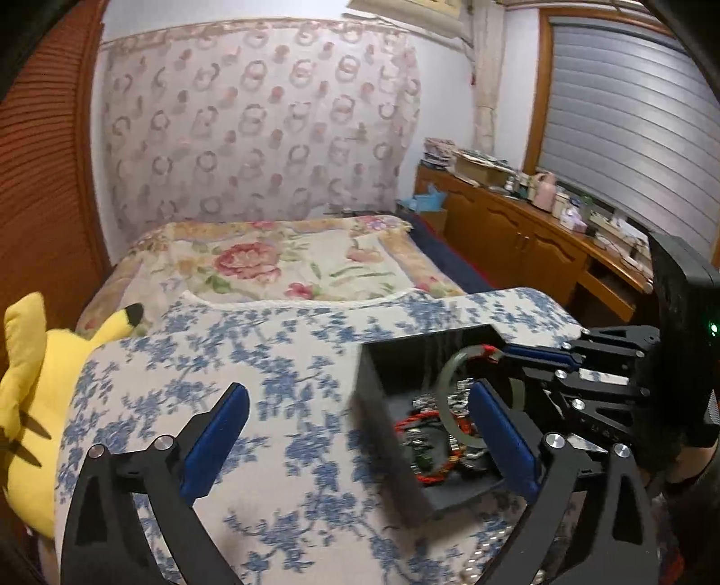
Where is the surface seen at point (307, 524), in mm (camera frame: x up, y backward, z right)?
(-141, -136, -34)

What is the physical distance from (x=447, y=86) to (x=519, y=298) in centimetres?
224.0

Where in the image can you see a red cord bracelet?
[428, 415]

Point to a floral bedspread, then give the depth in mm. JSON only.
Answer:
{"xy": [279, 266], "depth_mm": 942}

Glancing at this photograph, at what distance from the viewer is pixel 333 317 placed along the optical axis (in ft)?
1.006

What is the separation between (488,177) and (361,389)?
1733 millimetres

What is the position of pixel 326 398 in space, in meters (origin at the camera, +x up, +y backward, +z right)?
(-0.077, -0.222, -0.028)

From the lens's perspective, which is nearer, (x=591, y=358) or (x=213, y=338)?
(x=591, y=358)

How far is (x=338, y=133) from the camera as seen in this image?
1.684 meters

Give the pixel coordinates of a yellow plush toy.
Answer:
(31, 396)

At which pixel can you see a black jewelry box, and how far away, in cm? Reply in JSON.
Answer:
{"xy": [382, 414], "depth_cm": 16.2}

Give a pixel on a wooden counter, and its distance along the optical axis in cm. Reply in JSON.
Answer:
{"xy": [540, 243], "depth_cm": 119.3}

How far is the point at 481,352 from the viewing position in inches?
6.92

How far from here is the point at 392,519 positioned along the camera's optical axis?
5.69 inches

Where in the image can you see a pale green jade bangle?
[443,383]

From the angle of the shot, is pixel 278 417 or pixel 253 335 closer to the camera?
pixel 278 417

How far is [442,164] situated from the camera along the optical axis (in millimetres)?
1853

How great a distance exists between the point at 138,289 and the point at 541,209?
2007mm

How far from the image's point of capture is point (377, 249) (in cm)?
111.5

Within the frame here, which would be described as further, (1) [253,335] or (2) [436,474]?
(1) [253,335]

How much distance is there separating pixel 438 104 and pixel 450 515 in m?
2.474

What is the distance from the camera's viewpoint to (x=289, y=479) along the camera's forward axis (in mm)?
162

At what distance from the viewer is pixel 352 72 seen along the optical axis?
55.86 inches
